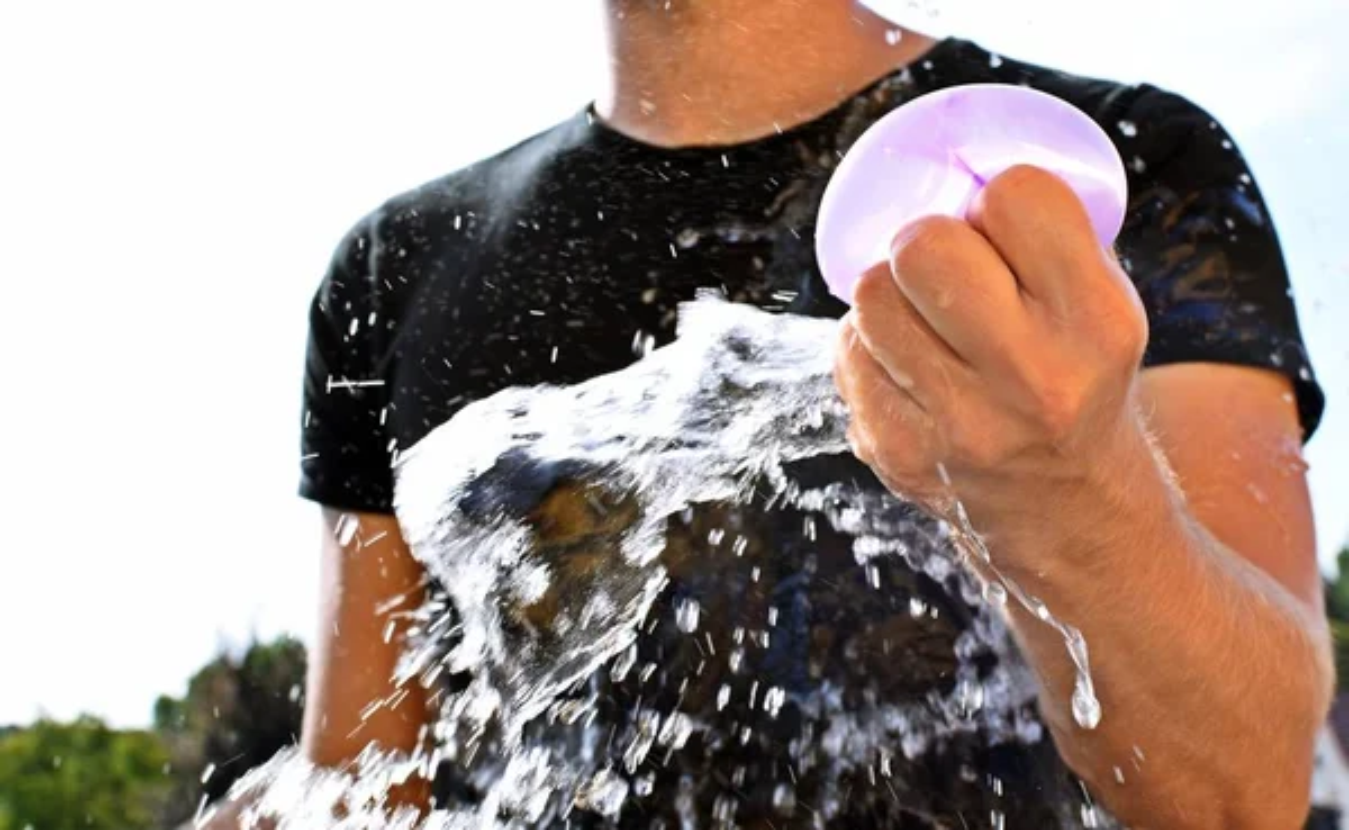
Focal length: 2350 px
Prompt: Guess the length of the pink water balloon seen at [958, 169]. Report lengths in cm.
Response: At its longest, the pink water balloon seen at [958, 169] measures roughly 9.0 cm.

